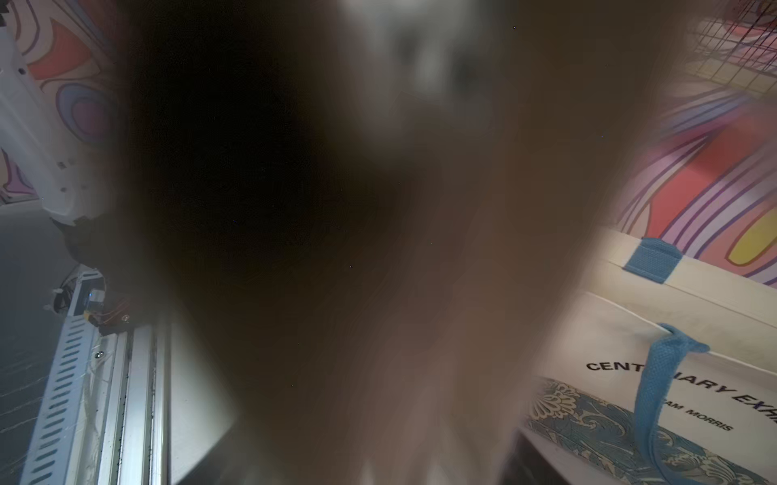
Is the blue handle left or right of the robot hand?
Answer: Right.
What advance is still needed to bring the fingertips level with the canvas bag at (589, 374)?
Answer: 144 millimetres.
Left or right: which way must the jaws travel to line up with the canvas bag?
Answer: Right.
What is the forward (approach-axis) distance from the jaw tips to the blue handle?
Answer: 91 millimetres.
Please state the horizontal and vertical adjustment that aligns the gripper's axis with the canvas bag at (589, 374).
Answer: Right by 231 millimetres / down by 165 millimetres.
